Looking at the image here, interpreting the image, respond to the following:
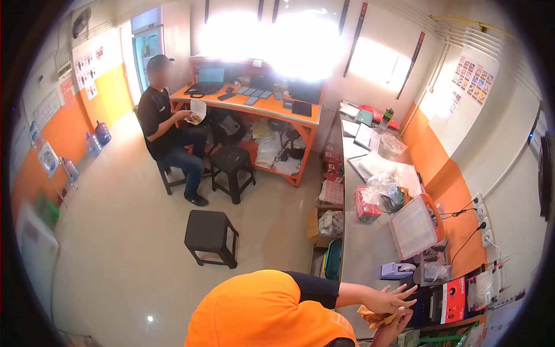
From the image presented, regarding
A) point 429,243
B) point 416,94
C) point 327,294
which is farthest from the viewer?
point 416,94

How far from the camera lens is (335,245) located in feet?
3.62

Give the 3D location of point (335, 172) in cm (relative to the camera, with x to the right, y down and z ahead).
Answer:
(58.8, -4.0, 189.4)

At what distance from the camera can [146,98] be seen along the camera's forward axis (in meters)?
0.91

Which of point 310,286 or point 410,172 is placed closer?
point 310,286

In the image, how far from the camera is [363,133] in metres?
1.31

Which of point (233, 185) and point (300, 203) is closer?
point (233, 185)

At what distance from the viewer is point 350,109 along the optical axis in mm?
1553

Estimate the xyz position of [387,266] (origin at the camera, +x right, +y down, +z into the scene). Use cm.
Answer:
(49.3, 42.1, 64.2)

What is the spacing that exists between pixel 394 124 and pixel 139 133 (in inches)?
120.87

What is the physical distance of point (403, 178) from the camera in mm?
1037

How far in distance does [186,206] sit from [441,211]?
203.4 cm

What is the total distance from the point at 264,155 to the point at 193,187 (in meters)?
0.76

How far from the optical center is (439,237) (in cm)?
50.1

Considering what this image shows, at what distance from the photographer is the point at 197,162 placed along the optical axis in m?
1.36

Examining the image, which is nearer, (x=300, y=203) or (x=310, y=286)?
(x=310, y=286)

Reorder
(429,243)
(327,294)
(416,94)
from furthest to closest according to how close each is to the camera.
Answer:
(416,94), (429,243), (327,294)

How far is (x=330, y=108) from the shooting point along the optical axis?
5.860ft

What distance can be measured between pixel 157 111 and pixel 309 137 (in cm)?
123.9

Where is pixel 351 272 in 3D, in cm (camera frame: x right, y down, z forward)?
(42.8, 59.0, 90.4)

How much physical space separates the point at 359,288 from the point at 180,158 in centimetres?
149.3

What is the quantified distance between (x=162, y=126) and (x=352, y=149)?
1.40 metres

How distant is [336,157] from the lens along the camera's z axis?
6.609 ft
